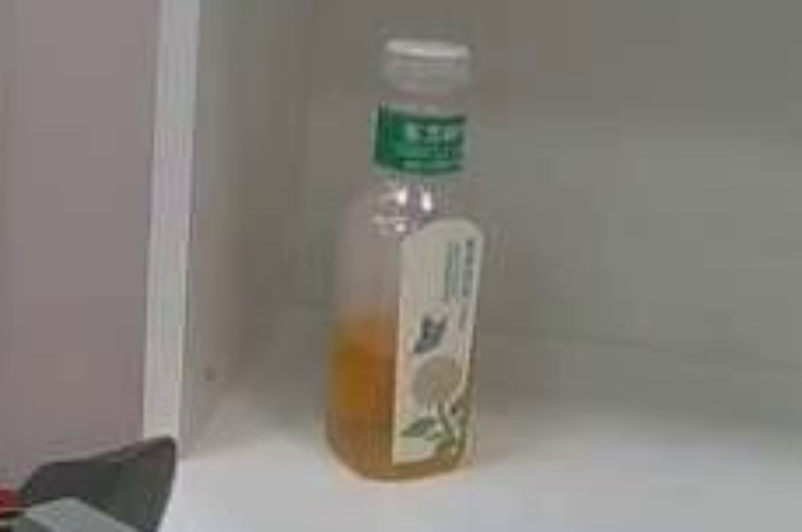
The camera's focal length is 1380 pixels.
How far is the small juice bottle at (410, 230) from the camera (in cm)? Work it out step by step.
Actual span ≈ 20.5 cm
Endpoints: (393, 479), (423, 42)
Span in the image = √((423 - 393)² + (479 - 42)²) = 438 px
Distance = focal length · actual span / span in the image = 1380 · 20.5 / 438 = 64.6 cm
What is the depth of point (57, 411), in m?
0.937
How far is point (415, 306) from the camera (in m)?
0.630
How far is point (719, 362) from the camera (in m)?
0.843
